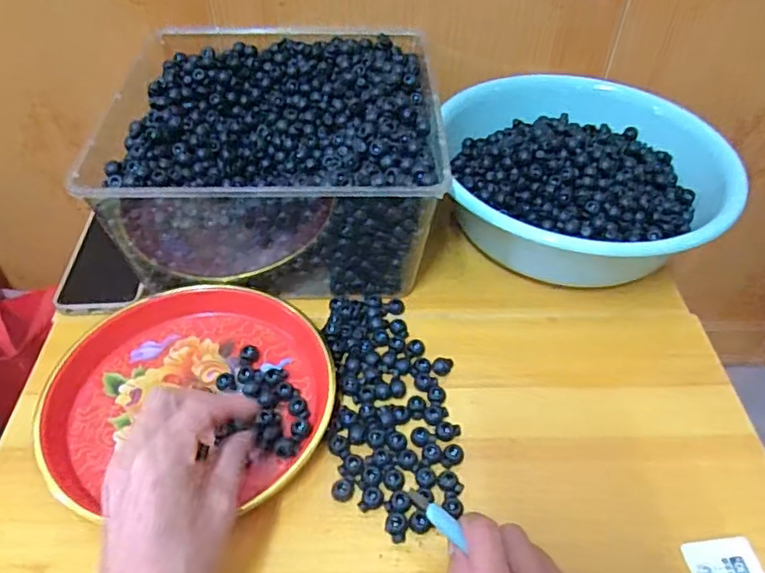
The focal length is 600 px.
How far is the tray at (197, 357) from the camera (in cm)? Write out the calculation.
Edge pixels: (37, 408), (333, 408)
Physical size ≈ 23.8 cm
Apparent size = 333 − 37 = 296 px
Depth = focal length × physical size / apparent size = 600 × 23.8 / 296 = 48.2 cm
